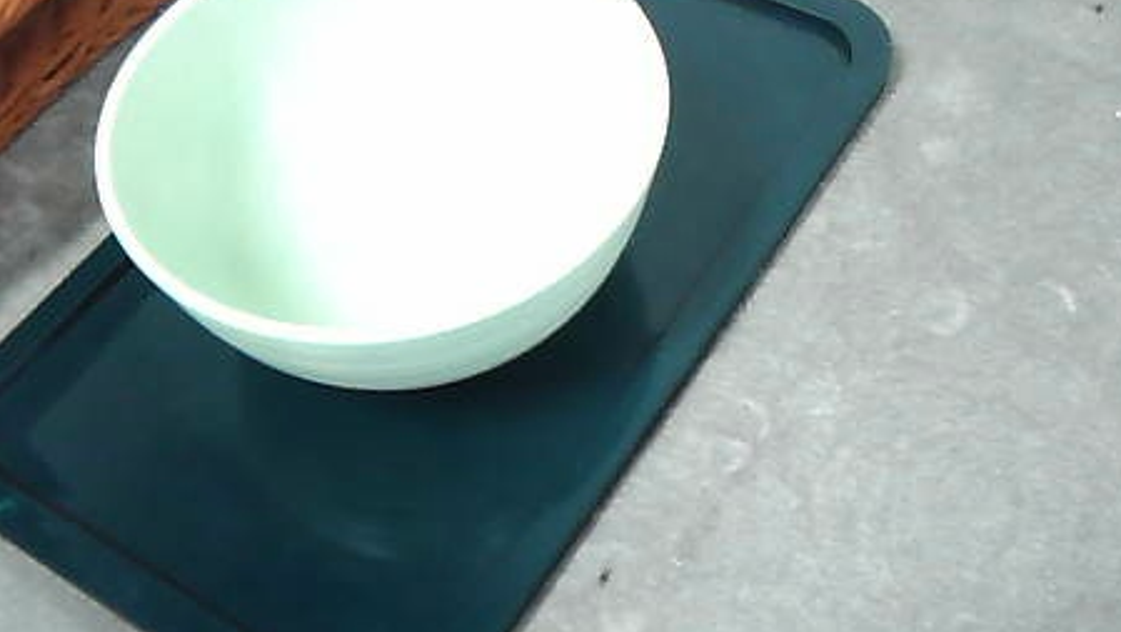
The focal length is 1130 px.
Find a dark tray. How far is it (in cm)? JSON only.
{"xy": [345, 533], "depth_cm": 28.0}
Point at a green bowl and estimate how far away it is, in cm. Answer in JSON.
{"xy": [380, 146], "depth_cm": 31.6}
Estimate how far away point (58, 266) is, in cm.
33.0
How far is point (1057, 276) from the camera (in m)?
0.303
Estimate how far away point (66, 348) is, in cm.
31.3
